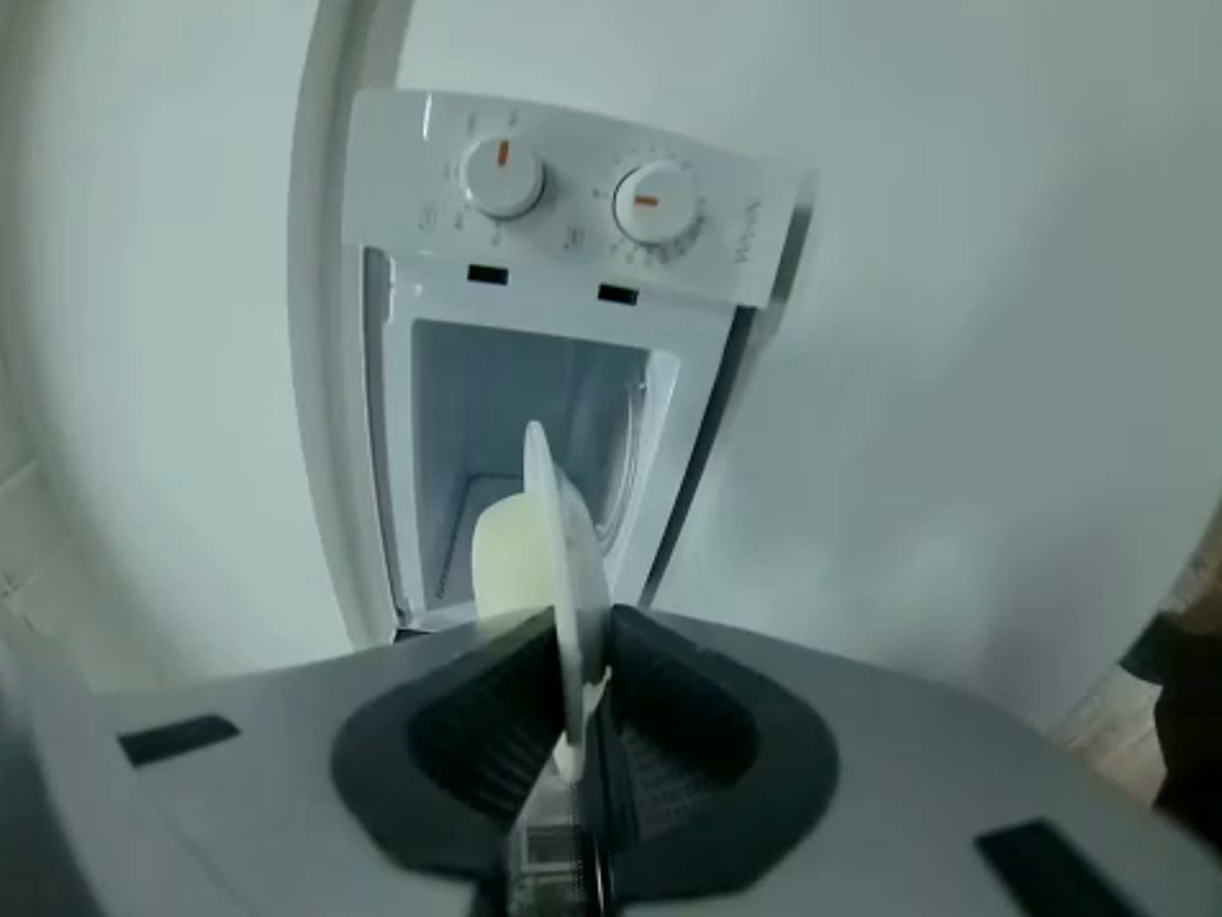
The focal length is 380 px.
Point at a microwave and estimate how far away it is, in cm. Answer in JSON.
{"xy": [540, 283], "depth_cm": 21.7}
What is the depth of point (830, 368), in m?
0.181
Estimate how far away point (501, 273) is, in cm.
21.3
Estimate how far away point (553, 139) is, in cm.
15.7
